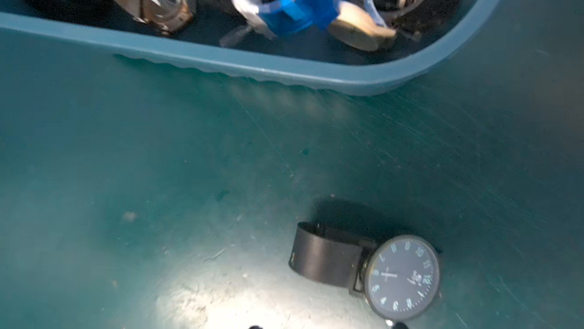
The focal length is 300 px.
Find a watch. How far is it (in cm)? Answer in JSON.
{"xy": [390, 272], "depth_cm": 14.2}
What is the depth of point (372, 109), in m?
0.166
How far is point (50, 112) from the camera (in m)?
0.194
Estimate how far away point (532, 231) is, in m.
0.153
